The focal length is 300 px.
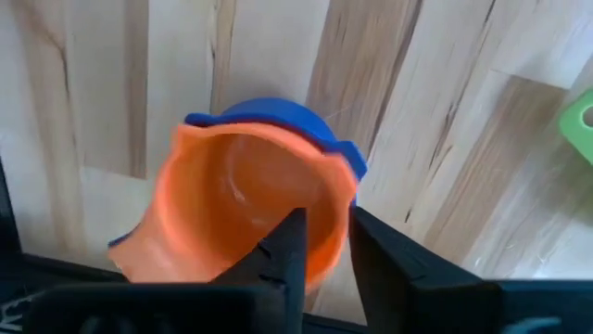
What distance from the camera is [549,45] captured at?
0.148 m

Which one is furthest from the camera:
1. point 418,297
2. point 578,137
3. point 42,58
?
point 42,58

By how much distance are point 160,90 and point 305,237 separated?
0.136m

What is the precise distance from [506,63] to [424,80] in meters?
0.041

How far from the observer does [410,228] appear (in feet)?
0.657

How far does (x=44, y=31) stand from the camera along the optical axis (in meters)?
0.161

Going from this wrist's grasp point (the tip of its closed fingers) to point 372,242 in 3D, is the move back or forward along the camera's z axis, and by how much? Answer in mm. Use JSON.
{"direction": "back", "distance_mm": 31}

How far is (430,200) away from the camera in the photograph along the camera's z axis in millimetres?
190

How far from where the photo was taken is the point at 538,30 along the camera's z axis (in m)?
0.146

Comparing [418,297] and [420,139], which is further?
[420,139]

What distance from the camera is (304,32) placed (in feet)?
0.502

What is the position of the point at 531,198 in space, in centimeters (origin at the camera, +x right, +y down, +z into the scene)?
(14.3, 1.9, 18.5)

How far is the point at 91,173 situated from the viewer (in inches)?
7.77

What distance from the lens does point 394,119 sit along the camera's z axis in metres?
0.169

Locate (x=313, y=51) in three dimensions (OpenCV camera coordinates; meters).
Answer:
(0.006, -0.061, 0.157)

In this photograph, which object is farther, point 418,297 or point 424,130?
point 424,130

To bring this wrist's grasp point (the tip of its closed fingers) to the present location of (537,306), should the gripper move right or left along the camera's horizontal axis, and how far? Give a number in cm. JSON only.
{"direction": "right", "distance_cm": 1.7}

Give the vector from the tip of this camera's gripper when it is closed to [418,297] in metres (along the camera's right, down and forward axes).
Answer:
(0.011, 0.006, -0.053)

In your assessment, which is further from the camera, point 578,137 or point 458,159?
point 458,159

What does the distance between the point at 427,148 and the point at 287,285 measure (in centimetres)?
14.5

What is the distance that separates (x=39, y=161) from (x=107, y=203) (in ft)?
0.162

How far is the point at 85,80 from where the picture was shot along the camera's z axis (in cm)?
17.1

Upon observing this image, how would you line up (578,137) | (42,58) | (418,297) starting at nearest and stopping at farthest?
(418,297) → (578,137) → (42,58)

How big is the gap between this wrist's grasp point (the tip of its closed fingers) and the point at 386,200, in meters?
0.094

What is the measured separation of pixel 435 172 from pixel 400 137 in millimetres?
32

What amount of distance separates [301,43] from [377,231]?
0.112 m

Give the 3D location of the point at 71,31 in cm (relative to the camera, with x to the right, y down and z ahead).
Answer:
(-12.4, -7.4, 16.0)
